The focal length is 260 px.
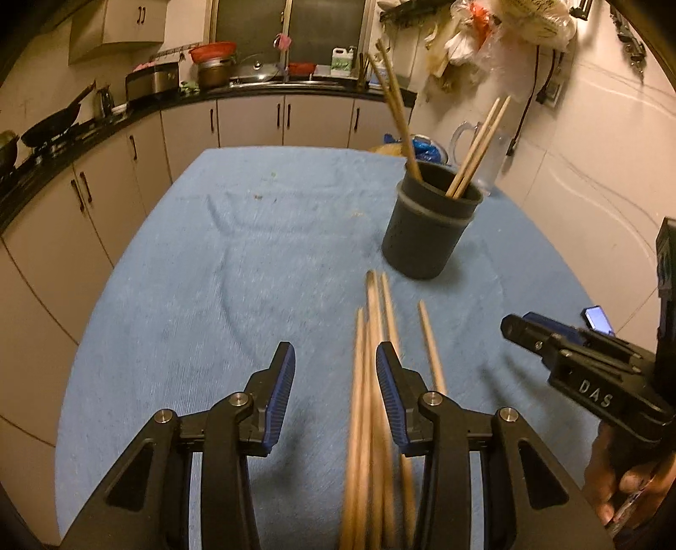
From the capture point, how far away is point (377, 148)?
0.909 m

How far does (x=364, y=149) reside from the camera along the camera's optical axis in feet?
4.434

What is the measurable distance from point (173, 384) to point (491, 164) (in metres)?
0.602

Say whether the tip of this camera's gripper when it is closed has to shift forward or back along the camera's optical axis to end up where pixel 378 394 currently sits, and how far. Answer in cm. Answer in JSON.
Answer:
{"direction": "forward", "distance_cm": 4.0}

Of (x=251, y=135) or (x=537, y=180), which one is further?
(x=251, y=135)

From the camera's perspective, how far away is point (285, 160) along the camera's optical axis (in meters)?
0.435

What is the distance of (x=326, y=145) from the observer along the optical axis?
1311 millimetres

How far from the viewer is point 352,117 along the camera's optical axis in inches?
47.28

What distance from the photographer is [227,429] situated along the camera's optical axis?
63mm

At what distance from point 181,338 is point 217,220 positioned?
165mm

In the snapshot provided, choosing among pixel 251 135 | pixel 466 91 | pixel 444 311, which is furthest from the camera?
pixel 251 135

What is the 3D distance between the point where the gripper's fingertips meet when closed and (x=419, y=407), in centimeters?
6.1

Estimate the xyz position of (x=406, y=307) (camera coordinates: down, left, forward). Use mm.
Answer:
(23, -64, 233)

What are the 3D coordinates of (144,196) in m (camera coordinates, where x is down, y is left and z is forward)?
(-0.440, 0.979, 1.010)

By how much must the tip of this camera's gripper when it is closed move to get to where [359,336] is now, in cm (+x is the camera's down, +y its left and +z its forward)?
(0.9, -1.9, 7.3)

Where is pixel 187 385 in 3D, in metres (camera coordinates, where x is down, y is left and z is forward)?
(0.075, 0.109, 0.158)

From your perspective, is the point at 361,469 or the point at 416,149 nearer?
the point at 361,469

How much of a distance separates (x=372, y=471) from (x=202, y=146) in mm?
1576

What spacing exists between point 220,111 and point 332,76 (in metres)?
0.862

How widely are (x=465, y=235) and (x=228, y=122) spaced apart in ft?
4.409

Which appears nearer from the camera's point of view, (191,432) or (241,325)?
(191,432)

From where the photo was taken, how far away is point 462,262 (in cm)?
29.2

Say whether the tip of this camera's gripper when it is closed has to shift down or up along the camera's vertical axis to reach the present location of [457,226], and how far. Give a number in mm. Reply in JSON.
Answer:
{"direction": "up", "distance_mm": 84}

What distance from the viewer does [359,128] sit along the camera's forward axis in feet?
4.110

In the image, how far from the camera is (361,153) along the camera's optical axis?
51.2 cm

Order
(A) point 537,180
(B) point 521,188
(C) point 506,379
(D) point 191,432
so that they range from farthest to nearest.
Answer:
(B) point 521,188 > (A) point 537,180 > (C) point 506,379 > (D) point 191,432

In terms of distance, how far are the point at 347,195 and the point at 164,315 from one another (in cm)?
28.6
